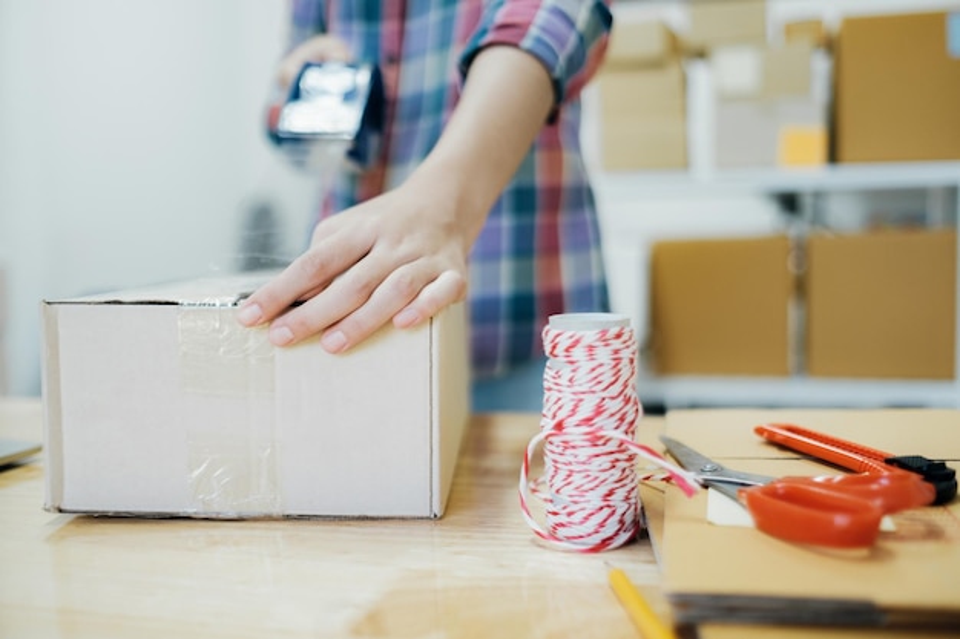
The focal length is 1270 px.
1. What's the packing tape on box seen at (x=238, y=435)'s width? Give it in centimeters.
4.0 centimeters.
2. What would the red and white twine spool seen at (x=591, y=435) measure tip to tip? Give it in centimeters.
11.3 centimeters.
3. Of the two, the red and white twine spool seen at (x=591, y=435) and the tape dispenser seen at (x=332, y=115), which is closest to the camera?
The red and white twine spool.
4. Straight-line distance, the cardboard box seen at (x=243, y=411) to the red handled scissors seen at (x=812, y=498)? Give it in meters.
0.285 meters.
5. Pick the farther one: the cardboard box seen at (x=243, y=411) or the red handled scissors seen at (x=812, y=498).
The cardboard box.
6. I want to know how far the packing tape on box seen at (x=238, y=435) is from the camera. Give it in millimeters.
655 millimeters.
